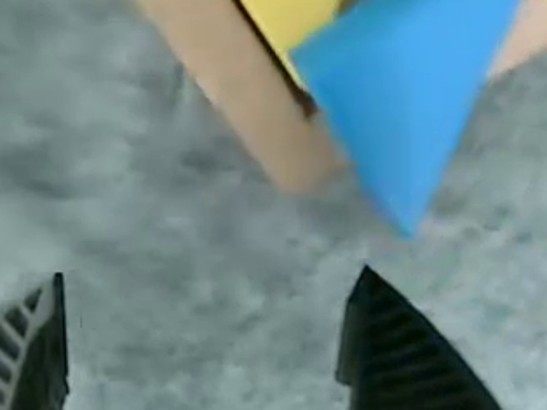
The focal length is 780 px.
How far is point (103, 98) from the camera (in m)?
0.115
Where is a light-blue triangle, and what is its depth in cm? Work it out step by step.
Pixel: (417, 63)
Opposite edges: (353, 6), (489, 69)
Apparent span = √((489 - 353)² + (69 - 6)²) = 150 px
Actual span ≈ 1.9 cm
Distance from the camera = focal length × actual span / apparent span = 780 × 1.9 / 150 = 9.9 cm
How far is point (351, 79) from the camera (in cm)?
9.6
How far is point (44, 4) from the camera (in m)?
0.107
